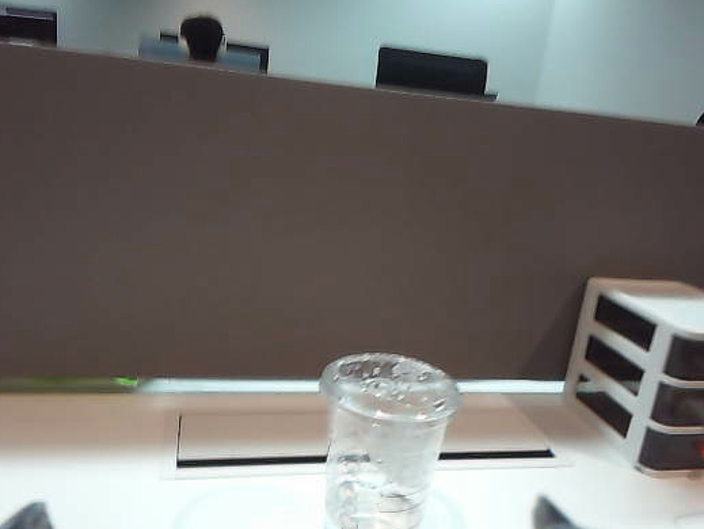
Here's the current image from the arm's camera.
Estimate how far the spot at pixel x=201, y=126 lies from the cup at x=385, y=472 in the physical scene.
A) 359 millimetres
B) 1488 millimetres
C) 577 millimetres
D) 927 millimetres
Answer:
A
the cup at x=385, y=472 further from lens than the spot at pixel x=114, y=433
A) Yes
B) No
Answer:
B
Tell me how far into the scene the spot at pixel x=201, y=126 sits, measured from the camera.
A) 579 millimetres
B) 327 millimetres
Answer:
A
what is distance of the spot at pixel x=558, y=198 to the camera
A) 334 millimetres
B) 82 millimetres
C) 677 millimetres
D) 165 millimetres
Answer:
C
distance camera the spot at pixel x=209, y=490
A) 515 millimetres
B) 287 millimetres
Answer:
A
